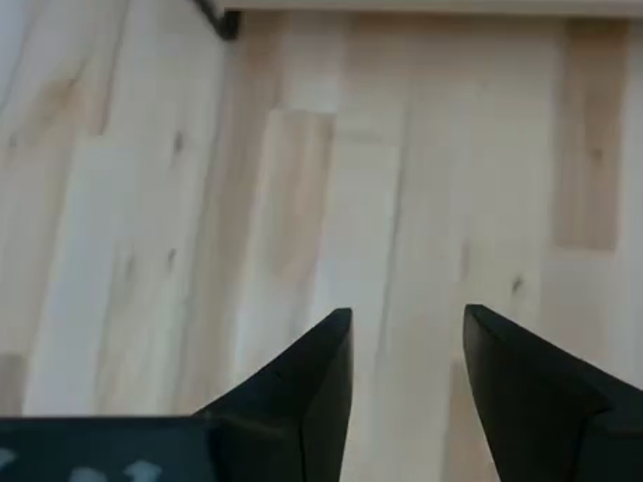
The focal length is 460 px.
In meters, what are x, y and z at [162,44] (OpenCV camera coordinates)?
(-0.108, -0.135, 0.324)

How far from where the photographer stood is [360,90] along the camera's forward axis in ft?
0.967

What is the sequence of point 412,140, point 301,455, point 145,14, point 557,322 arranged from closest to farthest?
point 301,455, point 557,322, point 412,140, point 145,14

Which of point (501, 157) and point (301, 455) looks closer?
point (301, 455)

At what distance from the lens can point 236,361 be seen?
0.283 meters

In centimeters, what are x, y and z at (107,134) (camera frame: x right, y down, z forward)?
(-14.3, -7.2, 32.1)

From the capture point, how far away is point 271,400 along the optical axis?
6.3cm

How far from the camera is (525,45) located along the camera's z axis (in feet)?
0.918

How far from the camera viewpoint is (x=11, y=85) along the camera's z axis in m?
0.339

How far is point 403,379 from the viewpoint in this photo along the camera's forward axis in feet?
0.869

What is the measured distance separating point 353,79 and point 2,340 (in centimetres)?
28.2

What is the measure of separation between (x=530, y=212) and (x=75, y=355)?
0.298m

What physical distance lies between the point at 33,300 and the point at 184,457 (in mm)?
326

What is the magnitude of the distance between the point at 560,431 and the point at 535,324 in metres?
0.218

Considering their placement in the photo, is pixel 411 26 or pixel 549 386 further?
pixel 411 26

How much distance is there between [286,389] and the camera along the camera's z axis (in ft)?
0.218

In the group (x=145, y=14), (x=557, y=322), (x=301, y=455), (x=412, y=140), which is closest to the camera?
(x=301, y=455)

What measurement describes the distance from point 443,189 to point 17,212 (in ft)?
0.924

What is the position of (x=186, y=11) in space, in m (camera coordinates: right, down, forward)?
(-0.092, -0.158, 0.325)

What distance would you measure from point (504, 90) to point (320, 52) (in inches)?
4.77

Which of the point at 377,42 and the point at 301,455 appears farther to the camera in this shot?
the point at 377,42

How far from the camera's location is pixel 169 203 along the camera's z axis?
30.6 centimetres

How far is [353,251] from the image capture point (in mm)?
281
